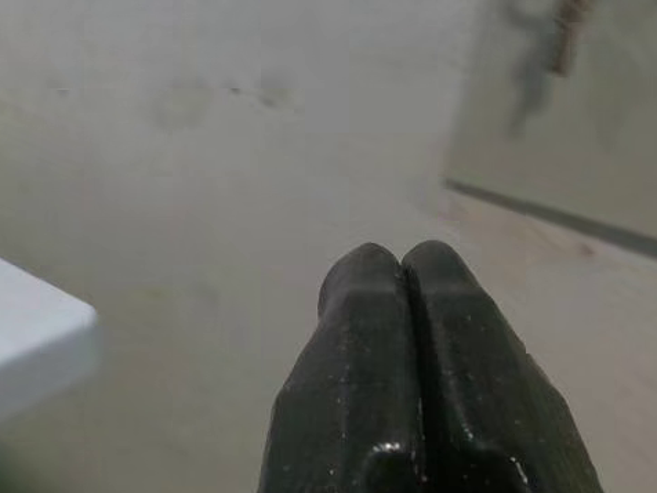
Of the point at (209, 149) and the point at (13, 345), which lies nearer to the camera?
point at (13, 345)
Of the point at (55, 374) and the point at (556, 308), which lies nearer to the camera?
point at (556, 308)
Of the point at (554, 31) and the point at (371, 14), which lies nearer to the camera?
point at (554, 31)
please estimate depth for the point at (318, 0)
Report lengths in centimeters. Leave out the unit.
34.8
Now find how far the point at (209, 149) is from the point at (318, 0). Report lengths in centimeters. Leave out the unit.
14.2
